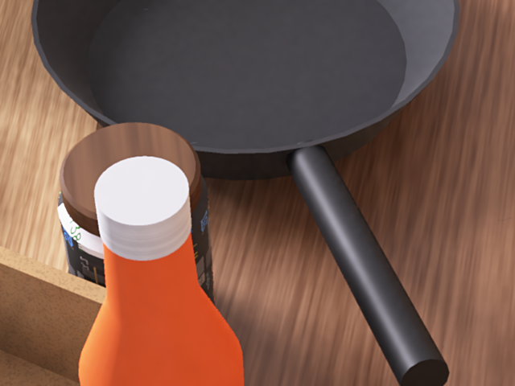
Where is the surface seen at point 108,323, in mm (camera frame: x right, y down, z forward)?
(-51, 45, 498)

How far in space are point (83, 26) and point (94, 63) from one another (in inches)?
1.01

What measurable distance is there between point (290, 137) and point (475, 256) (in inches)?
4.93

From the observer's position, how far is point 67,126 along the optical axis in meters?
0.811

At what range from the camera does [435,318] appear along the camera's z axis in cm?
71.5

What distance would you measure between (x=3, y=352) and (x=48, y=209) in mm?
97

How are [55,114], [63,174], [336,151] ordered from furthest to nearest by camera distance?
[55,114], [336,151], [63,174]

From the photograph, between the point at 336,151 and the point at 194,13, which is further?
the point at 194,13

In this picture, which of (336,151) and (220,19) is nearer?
(336,151)

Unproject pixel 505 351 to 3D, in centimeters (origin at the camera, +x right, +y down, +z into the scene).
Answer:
(12.0, 7.7, 70.0)

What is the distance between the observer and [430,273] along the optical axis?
73.4 centimetres

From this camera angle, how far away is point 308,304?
0.722 meters

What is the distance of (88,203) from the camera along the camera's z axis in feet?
2.045

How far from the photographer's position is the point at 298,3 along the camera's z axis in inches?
34.44

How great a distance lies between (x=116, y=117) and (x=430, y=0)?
0.193m

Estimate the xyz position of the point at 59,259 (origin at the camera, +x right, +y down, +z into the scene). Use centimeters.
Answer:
(-10.2, 3.4, 74.5)

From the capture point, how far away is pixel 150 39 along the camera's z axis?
33.64 inches

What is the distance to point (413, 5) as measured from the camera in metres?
0.849

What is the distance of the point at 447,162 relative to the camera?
788mm

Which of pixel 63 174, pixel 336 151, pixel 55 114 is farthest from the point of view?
pixel 55 114

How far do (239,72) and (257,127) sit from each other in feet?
0.152

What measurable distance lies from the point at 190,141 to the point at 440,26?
0.155 metres
